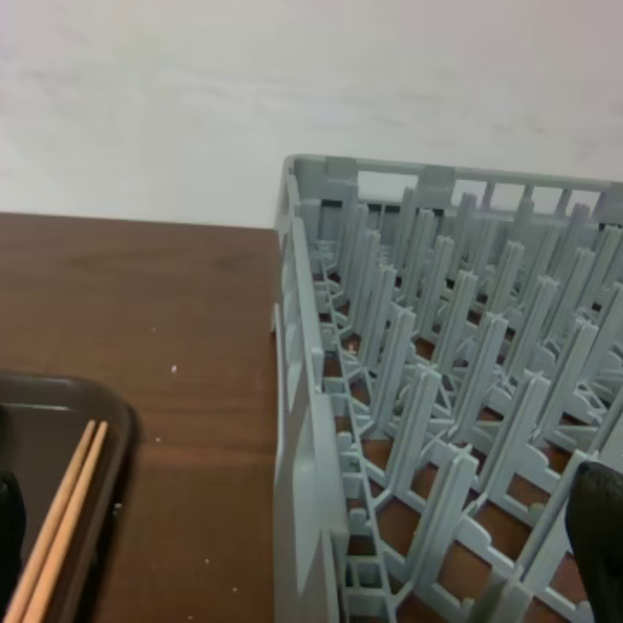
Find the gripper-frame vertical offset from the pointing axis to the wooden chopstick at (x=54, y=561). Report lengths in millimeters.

Down by 135 mm.

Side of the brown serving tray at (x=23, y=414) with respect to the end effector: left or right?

Left.

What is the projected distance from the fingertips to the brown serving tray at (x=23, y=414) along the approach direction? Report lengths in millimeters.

Around 209 mm.

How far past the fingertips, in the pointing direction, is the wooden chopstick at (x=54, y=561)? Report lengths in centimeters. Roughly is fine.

Around 11 cm.

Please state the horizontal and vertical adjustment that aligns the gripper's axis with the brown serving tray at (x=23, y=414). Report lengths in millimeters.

Left by 158 mm and down by 128 mm.

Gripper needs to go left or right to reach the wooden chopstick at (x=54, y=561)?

Left.

